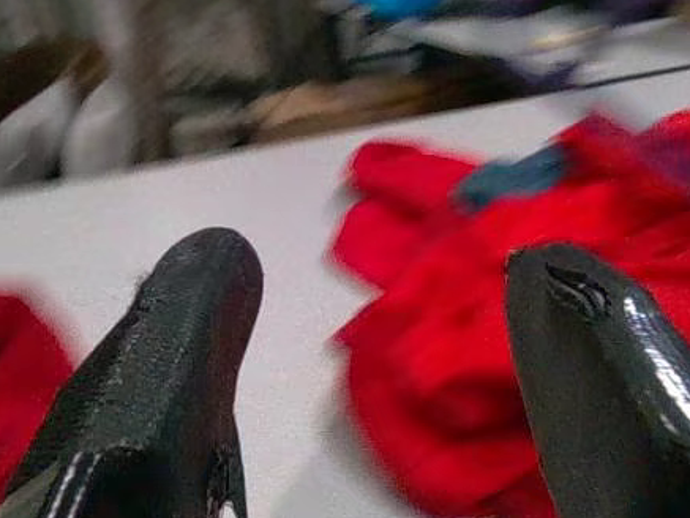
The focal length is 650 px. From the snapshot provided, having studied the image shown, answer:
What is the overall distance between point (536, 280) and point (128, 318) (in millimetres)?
53

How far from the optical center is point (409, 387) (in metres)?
0.264

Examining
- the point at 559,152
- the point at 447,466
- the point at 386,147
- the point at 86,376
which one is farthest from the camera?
the point at 386,147

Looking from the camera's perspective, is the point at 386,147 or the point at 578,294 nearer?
the point at 578,294

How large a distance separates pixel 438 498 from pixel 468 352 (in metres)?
0.059

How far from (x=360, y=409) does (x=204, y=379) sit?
220 mm

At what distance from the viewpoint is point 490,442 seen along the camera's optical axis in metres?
0.255

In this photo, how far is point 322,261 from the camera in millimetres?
485

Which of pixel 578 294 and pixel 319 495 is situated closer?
pixel 578 294

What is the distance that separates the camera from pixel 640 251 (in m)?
0.295

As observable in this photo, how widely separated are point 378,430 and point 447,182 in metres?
0.288

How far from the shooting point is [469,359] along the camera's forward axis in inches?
9.75

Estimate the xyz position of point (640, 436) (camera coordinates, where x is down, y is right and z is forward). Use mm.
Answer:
(17, 29, 66)

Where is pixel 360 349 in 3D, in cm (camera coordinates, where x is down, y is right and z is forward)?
(4.1, 0.7, 29.6)

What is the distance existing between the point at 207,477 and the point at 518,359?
5.1cm

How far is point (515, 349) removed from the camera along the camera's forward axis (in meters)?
0.103

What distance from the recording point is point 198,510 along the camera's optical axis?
70mm

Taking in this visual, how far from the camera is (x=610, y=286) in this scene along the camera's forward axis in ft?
0.260

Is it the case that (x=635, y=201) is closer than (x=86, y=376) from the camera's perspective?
No

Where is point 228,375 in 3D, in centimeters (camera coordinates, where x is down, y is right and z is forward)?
(1.5, -1.5, 8.2)

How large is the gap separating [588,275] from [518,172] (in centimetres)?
37.9

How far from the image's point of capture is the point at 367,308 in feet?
1.016

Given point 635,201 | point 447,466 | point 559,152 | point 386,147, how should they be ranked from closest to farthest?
point 447,466
point 635,201
point 559,152
point 386,147
